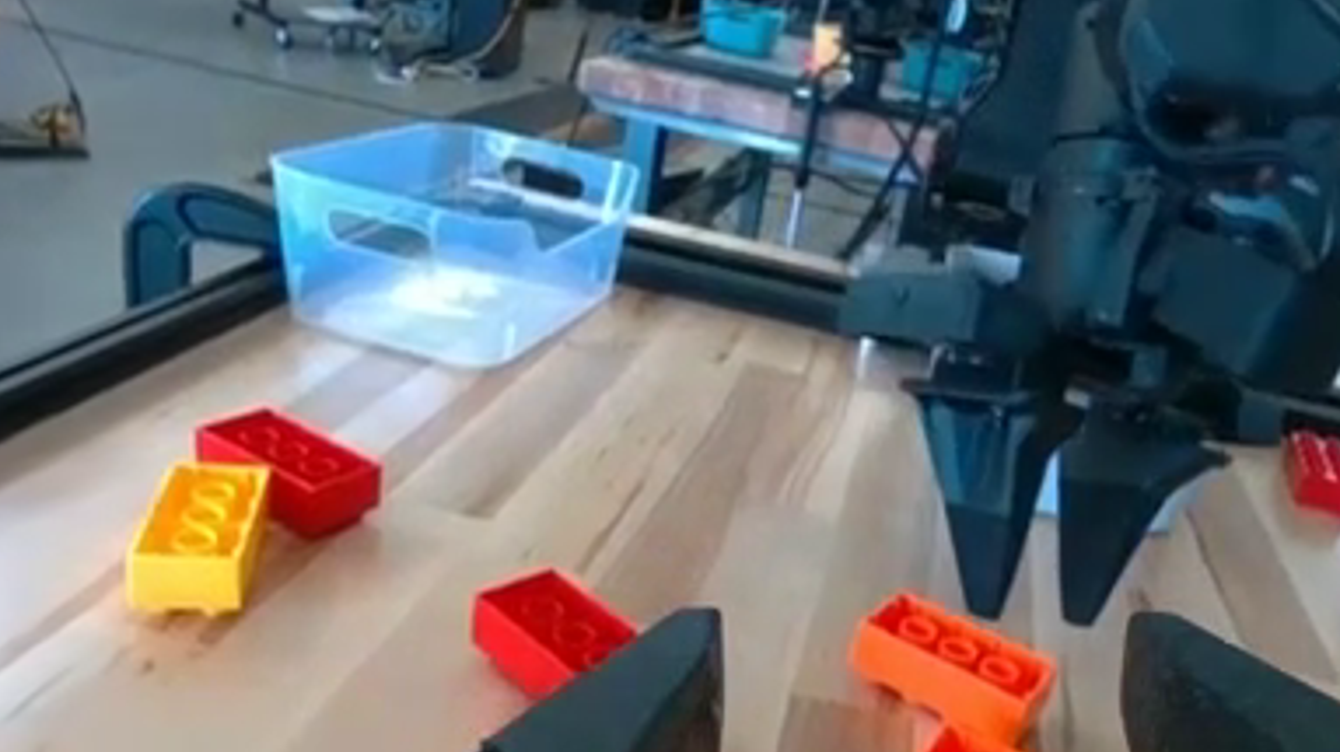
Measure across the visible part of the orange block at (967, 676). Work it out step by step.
Physical size ≈ 6.3 cm
Edges: (865, 625), (1034, 709)
Size in the image = √((1034 - 865)² + (709 - 625)²) = 189 px
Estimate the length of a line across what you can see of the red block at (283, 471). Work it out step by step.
Physical size ≈ 6.8 cm
Edges: (202, 430), (364, 512)
Size in the image = √((364 - 202)² + (512 - 430)²) = 182 px
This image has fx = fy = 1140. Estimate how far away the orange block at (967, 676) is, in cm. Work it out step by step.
Depth = focal length × physical size / size in the image = 1140 × 6.3 / 189 = 38.0 cm
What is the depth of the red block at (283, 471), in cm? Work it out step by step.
Depth = focal length × physical size / size in the image = 1140 × 6.8 / 182 = 42.6 cm
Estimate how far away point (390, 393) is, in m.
0.536
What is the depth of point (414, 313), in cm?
58.1
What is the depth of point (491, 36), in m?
4.134
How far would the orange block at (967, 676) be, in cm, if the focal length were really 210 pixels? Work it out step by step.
Depth = focal length × physical size / size in the image = 210 × 6.3 / 189 = 7.0 cm
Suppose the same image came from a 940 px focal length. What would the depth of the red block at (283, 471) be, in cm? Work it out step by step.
Depth = focal length × physical size / size in the image = 940 × 6.8 / 182 = 35.1 cm
